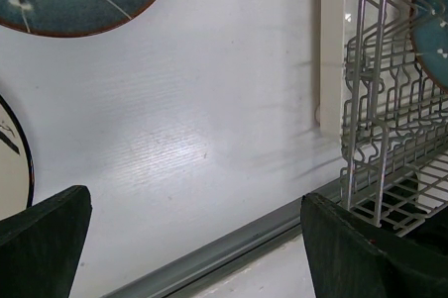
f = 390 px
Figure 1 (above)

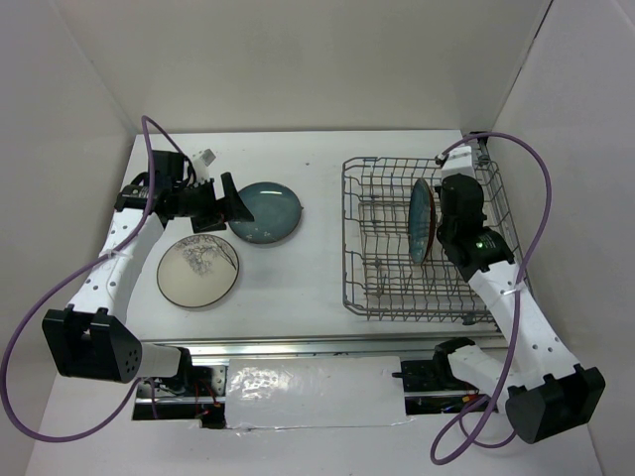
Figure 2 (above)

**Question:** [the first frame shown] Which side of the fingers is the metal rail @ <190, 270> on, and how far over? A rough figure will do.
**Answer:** Left: 16 mm.

